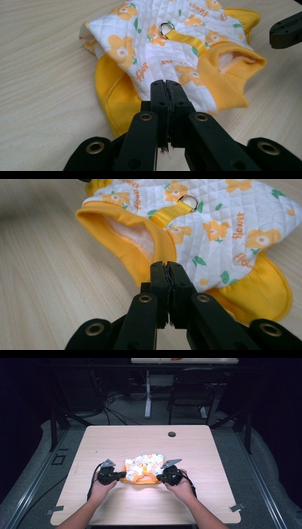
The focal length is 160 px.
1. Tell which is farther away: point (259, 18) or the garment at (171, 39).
point (259, 18)
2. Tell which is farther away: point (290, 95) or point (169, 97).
point (290, 95)
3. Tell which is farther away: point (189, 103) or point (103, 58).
point (103, 58)
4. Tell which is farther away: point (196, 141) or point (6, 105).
point (6, 105)
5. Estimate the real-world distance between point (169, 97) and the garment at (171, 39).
about 0.116 m
